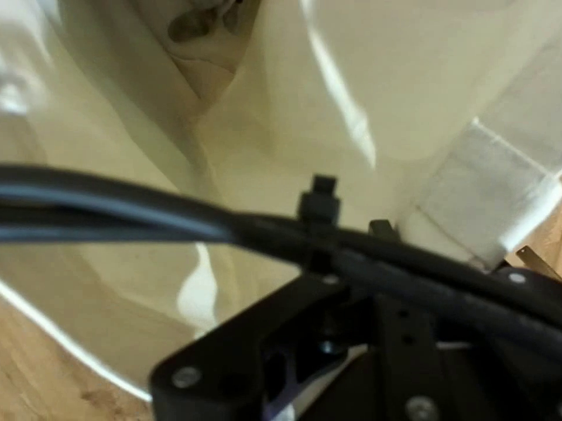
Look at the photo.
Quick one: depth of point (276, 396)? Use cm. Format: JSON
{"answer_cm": 10}
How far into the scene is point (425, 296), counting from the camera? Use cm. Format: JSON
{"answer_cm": 9}
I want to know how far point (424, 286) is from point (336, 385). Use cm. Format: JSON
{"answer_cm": 3}
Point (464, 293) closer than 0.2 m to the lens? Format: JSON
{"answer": true}
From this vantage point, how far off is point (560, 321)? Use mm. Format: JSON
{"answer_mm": 80}
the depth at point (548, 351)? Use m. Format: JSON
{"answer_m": 0.08}
